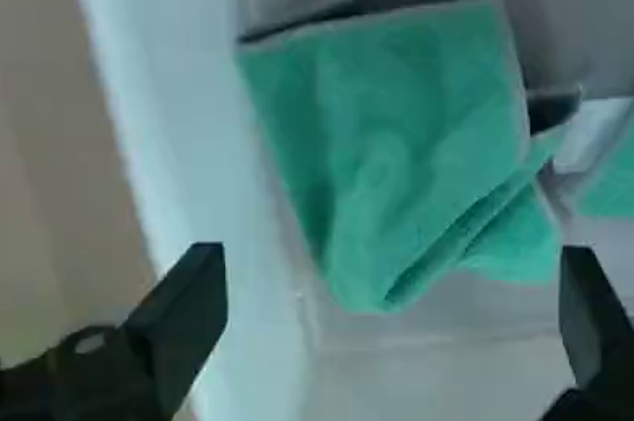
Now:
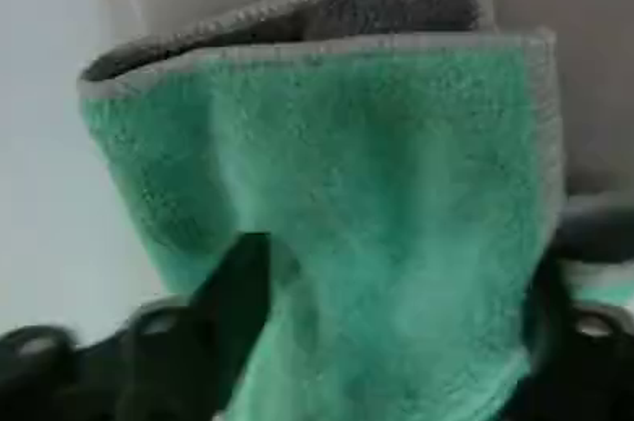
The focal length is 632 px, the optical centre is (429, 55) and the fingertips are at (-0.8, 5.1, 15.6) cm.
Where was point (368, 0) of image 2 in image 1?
out of view
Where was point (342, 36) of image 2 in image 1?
[384, 10]
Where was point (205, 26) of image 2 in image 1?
[298, 13]
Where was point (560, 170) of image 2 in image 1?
[518, 73]
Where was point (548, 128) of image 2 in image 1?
[507, 50]
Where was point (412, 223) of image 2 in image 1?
[437, 112]
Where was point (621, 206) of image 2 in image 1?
[546, 91]
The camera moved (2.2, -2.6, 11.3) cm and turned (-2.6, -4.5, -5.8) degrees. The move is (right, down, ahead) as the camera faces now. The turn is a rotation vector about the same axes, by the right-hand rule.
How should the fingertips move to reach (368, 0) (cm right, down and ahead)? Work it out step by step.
Same point in image 1: out of view, so can't triangulate
Estimated depth ~ 14.1 cm
Right of the camera = (x - centre x) * depth / focal length = (368 - 429) * 14.1 / 632 = -1.4 cm
Down from the camera = (y - centre y) * depth / focal length = (0 - 55) * 14.1 / 632 = -1.2 cm
From the fingertips = (right, down, depth) - fingertips = (-1.4, -1.2, 14.1) - (-0.8, 5.1, 15.6) = (-0.6, -6.3, -1.5) cm
Between the fingers? no
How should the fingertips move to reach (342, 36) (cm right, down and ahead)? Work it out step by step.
Same point in image 1: (384, 10)
Lens distortion: small
With the camera's turn undone = (384, 10) rotated by (2.6, 4.5, 5.8) degrees = (440, -21)
Disparity in x = 440 - 342 = 98 px
Pixels from centre = 440 - 429 = 11 px
Depth = (focal length * move right - pixels from centre * move ahead) / disparity = (632 * 2.2 - 11 * 11.3) / 98 = (1390.4 - 124.3) / 98 = 1266.1 / 98 = 12.9 cm
Right of the camera = (x - centre x) * depth / focal length = (342 - 429) * 12.9 / 632 = -1.8 cm
Down from the camera = (y - centre y) * depth / focal length = (36 - 55) * 12.9 / 632 = -0.4 cm
From the fingertips = (right, down, depth) - fingertips = (-1.8, -0.4, 12.9) - (-0.8, 5.1, 15.6) = (-1.0, -5.5, -2.7) cm
Between the fingers? no
